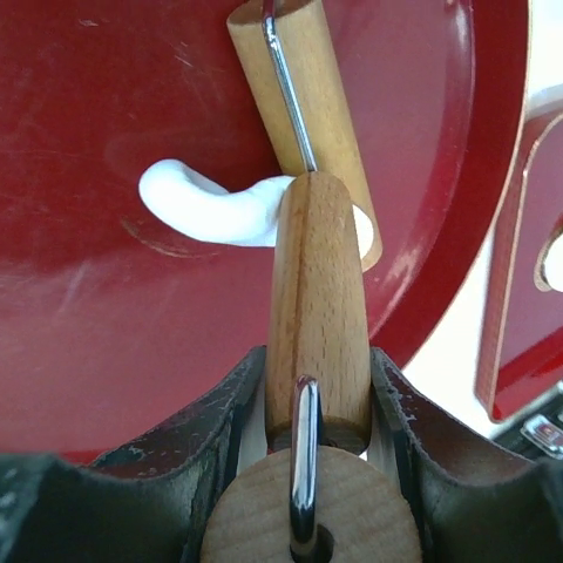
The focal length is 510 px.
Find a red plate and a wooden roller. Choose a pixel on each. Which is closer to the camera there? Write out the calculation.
Red plate: pixel (42, 321), depth ≈ 17.8 cm
Wooden roller: pixel (318, 327), depth ≈ 12.4 cm
Comparison: 12.4 < 17.8
Closer to the camera: wooden roller
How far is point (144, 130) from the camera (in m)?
0.170
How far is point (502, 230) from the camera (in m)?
0.309
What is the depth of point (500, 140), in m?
0.251
